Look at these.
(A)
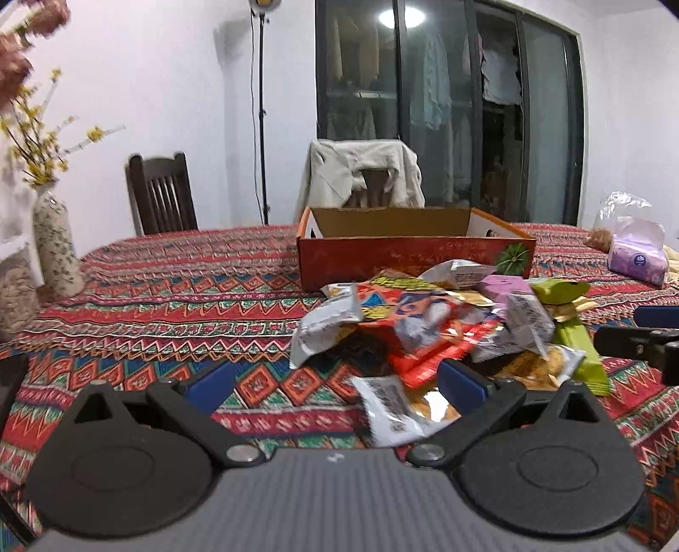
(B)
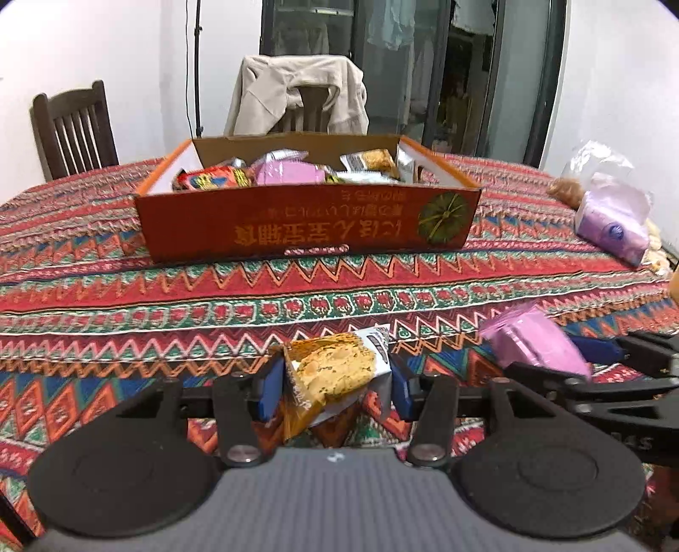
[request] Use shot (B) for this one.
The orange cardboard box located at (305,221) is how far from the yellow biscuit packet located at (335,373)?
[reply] It's about 17.1 centimetres.
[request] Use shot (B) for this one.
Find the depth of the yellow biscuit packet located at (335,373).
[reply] Looks like 12.9 centimetres.
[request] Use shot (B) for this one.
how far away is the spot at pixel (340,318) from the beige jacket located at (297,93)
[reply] Somewhere around 114.7 centimetres.
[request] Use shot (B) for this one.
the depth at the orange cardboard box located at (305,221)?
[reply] 27.0 centimetres or so.
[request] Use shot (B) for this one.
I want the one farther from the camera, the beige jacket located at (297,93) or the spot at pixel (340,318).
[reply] The beige jacket located at (297,93).
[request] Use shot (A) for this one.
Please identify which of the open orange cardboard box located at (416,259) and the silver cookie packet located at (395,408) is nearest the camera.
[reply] Going with the silver cookie packet.
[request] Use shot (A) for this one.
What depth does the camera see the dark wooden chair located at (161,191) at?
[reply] Maybe 93.8 centimetres.
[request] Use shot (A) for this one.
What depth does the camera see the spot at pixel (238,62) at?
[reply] The spot at pixel (238,62) sits about 157.2 centimetres away.
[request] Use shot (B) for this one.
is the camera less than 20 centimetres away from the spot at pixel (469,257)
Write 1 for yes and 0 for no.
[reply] 0
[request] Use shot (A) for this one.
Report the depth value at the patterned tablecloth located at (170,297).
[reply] 38.2 centimetres from the camera.
